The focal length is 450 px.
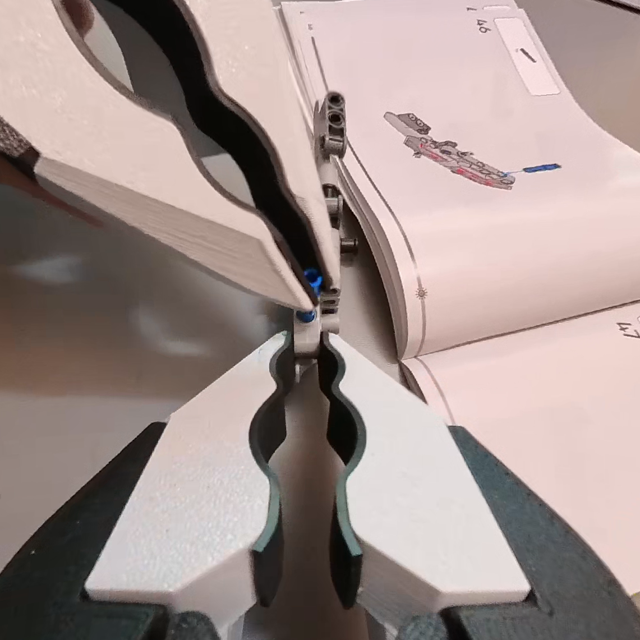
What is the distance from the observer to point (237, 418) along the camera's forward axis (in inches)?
3.65

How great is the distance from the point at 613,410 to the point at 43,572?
0.18 m

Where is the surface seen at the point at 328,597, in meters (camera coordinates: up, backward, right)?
(-0.086, -0.128, 0.002)

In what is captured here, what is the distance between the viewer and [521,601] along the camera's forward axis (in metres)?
0.06

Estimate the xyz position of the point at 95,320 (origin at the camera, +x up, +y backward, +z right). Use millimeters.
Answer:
(-2, -160, -81)

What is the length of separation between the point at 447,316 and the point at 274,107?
89 mm

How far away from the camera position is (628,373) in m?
0.17

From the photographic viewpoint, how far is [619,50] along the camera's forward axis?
10.39 inches

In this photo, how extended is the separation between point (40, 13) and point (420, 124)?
167 millimetres

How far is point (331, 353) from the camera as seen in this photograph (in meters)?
0.12

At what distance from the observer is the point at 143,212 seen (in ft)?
0.30

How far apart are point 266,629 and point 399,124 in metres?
0.21

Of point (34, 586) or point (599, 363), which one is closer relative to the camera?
point (34, 586)

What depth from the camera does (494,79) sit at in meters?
0.24

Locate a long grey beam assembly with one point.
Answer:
[329, 188]

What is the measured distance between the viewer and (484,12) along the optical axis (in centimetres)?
26.1
